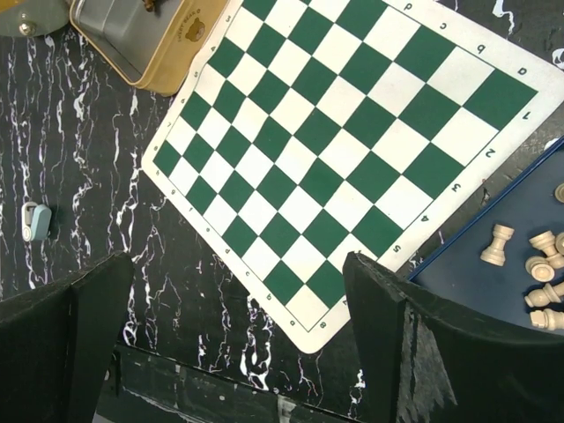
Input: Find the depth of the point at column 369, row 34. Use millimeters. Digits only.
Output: 366
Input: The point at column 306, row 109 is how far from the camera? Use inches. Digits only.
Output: 15.7
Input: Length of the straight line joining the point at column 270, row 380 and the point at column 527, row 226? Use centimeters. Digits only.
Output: 29.7
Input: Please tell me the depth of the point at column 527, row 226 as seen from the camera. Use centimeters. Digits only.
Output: 31.4
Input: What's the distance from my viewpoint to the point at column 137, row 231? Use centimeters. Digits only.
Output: 52.2
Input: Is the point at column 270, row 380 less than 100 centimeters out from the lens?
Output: Yep.
